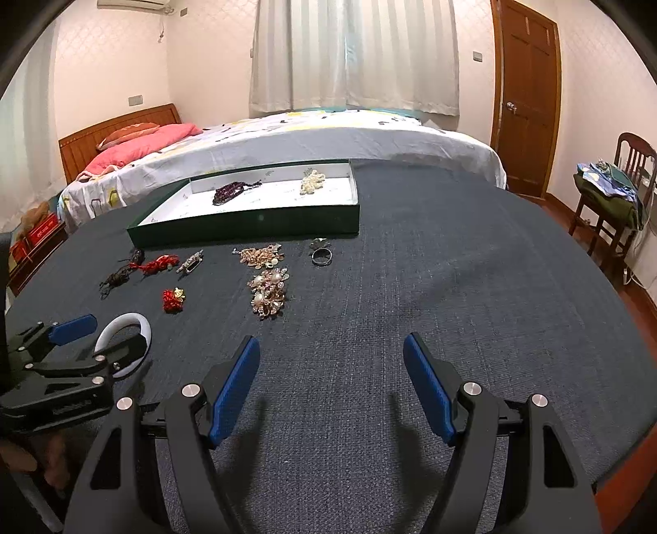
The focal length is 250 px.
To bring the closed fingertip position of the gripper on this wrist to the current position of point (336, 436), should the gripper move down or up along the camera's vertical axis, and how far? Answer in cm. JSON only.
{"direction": "down", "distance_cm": 5.2}

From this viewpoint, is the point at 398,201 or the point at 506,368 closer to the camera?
the point at 506,368

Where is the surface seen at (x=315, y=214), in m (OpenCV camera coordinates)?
(-0.018, -0.065, 0.263)

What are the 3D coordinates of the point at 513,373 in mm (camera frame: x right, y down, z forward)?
(127, 69, 132)

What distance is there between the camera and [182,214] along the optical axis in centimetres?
36.6

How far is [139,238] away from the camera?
0.281m

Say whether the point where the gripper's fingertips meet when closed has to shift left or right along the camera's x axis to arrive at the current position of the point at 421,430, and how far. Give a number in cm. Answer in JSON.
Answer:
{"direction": "right", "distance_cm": 4.9}

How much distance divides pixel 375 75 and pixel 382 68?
3.26 inches

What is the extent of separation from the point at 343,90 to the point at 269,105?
612 millimetres

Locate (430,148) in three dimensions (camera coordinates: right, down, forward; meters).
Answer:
(0.256, -0.331, 0.563)

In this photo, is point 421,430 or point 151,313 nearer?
point 421,430

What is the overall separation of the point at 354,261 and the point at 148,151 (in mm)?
1517

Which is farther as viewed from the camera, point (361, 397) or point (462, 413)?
point (361, 397)

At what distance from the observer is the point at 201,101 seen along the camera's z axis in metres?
1.665

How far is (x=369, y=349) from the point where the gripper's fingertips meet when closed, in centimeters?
4.3

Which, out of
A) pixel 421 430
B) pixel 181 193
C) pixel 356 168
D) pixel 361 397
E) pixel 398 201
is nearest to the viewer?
pixel 421 430

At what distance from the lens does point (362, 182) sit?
1.417 ft

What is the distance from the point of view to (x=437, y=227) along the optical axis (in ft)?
0.943

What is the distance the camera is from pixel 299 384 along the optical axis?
0.144 metres

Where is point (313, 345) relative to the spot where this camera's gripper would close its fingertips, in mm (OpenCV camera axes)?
(-14, 11, 38)

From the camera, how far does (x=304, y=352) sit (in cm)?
16.3

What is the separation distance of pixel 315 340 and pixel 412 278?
0.104 metres

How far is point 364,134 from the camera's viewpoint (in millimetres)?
571

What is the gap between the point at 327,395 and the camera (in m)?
0.138

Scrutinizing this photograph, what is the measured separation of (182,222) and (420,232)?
0.949ft

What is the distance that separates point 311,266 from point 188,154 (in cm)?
70.7

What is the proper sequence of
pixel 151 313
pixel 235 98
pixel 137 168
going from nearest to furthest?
1. pixel 151 313
2. pixel 137 168
3. pixel 235 98
